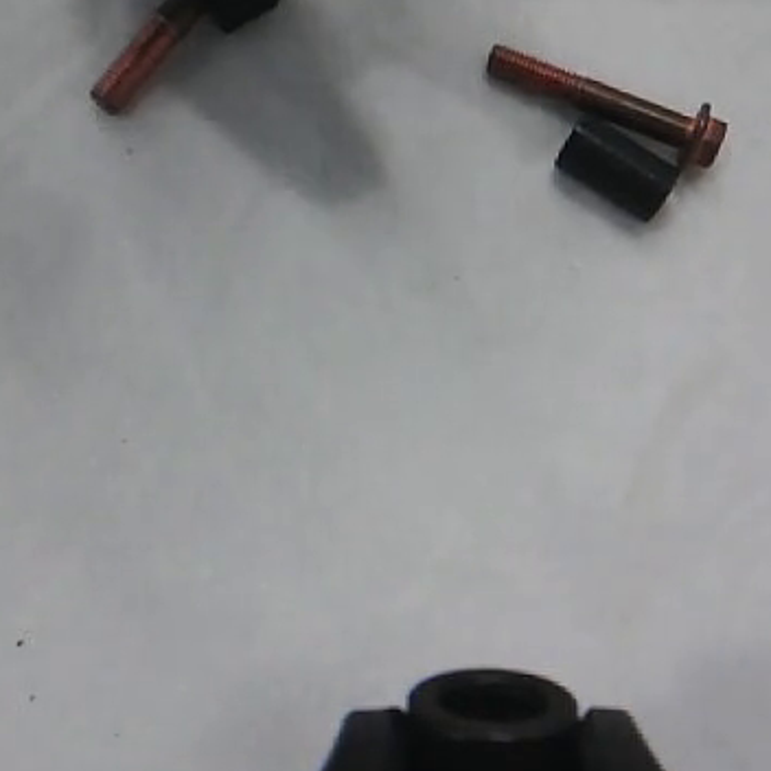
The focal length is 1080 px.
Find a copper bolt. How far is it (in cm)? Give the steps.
Position in the image: (697, 134)
Edge pixels: (492, 76), (721, 143)
Size in the image = sqrt((721 - 492)**2 + (143 - 76)**2) = 239 px
True size ~ 6.9 cm
Distance from the camera = focal length * true size / size in the image = 1080 * 6.9 / 239 = 31.2 cm
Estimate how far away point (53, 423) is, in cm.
28.5
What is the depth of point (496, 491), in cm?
30.3
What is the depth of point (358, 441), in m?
0.30
